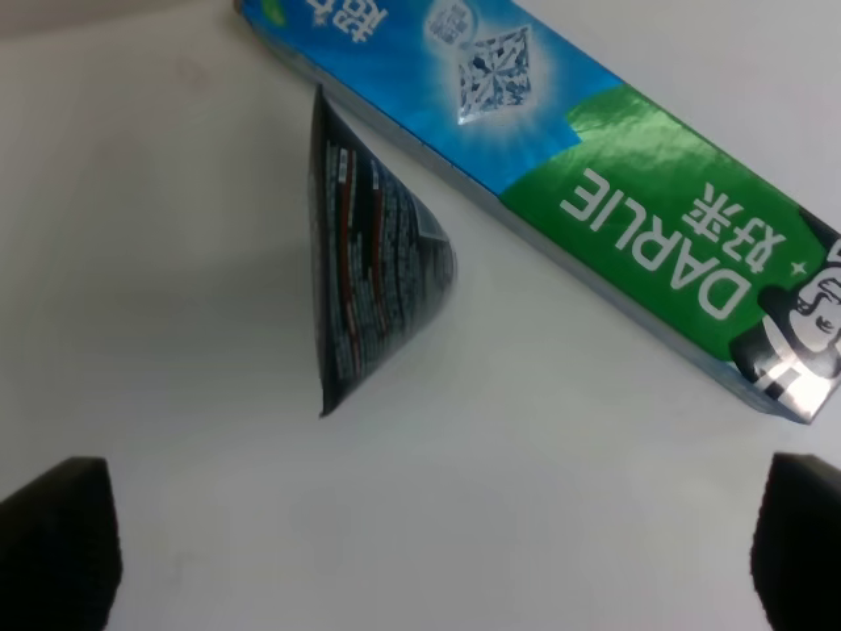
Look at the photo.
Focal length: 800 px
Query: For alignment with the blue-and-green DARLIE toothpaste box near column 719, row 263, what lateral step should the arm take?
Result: Roughly 97mm right.
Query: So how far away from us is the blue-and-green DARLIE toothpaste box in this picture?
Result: Depth: 259mm.
